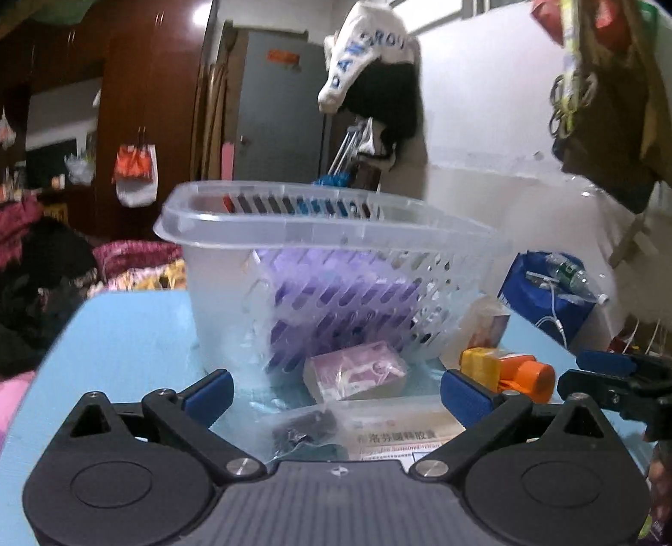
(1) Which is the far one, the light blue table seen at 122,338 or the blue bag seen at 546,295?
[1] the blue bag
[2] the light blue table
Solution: 1
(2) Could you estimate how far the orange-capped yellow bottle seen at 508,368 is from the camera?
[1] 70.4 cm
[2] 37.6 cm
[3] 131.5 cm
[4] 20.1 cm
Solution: 4
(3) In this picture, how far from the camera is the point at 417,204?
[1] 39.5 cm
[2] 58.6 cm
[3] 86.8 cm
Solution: 1
